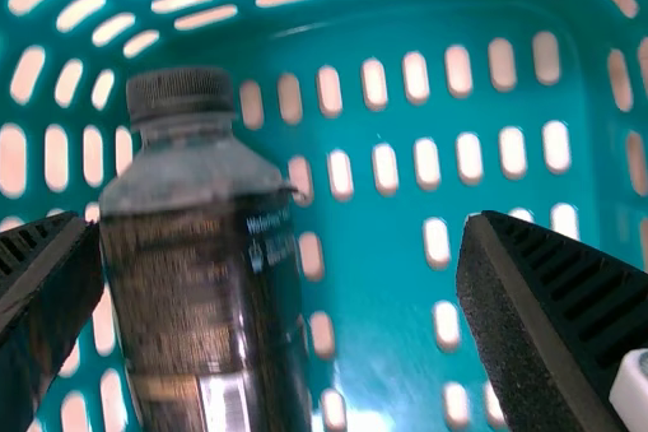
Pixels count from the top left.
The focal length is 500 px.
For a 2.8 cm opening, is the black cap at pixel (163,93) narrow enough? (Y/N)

Y

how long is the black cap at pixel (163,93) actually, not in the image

Approximately 3.8 cm.

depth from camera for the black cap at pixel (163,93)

17.7 cm.

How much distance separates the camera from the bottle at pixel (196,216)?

About 16.4 cm from the camera.

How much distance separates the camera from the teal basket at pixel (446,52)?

The teal basket at pixel (446,52) sits about 21.3 cm away.

